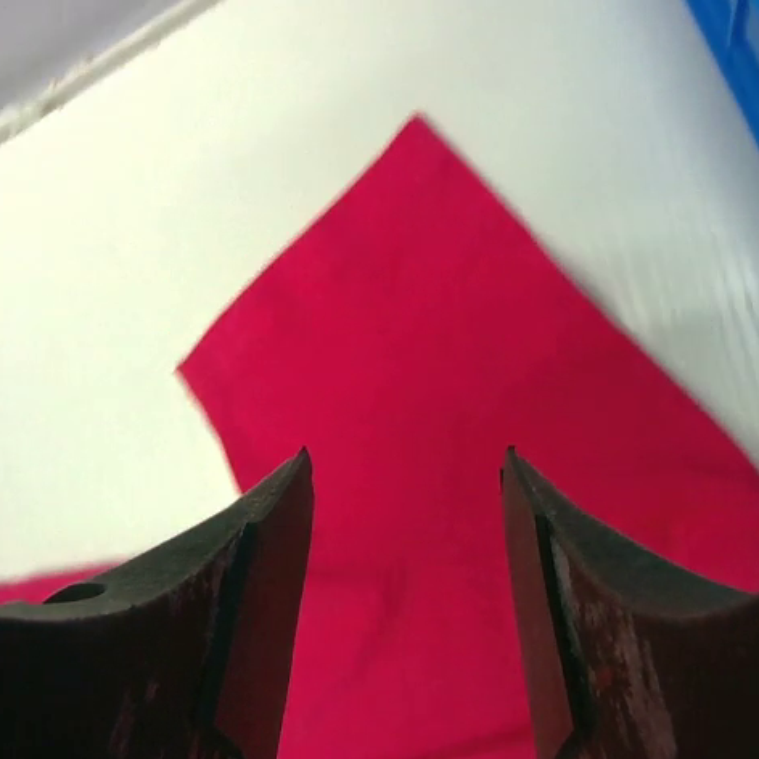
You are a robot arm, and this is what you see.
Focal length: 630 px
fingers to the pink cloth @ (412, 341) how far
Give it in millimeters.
About 127 millimetres

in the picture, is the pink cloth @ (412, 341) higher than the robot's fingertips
Yes

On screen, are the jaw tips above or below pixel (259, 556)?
Above

